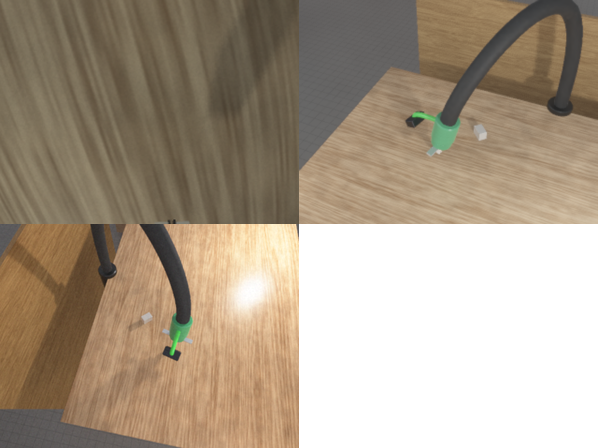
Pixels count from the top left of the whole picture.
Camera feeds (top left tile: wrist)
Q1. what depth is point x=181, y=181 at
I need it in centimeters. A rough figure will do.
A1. 12

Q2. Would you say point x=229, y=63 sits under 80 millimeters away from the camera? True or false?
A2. false

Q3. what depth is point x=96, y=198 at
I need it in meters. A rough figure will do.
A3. 0.13

